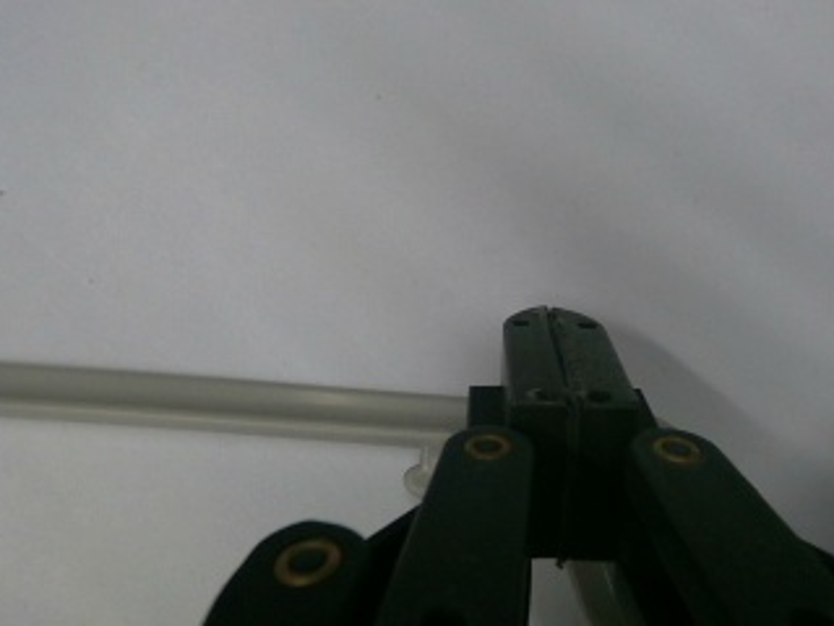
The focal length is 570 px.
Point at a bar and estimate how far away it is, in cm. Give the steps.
Position in the image: (204, 397)
Opposite edges: (200, 427), (204, 375)
Span in pixels = √((204 − 200)² + (427 − 375)²) = 52 px
True span ≈ 1.1 cm
Distance from the camera = focal length × true span / span in pixels = 570 × 1.1 / 52 = 12.1 cm
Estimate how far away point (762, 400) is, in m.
0.12
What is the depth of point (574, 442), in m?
0.08
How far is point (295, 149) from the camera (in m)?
0.13
